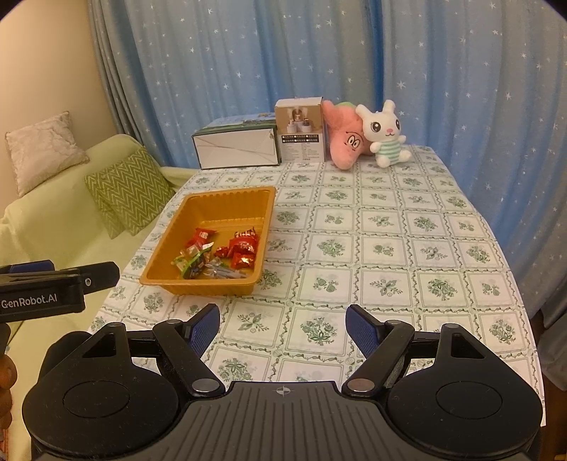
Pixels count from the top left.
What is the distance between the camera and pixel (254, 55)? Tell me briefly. Pixel (254, 55) is at a depth of 876 mm.
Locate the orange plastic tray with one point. (226, 202)
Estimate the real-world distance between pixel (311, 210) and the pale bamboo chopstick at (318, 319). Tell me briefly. I don't see a pale bamboo chopstick.
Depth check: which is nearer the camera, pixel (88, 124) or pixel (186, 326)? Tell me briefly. From the camera's viewpoint, the closer of pixel (88, 124) and pixel (186, 326) is pixel (186, 326).
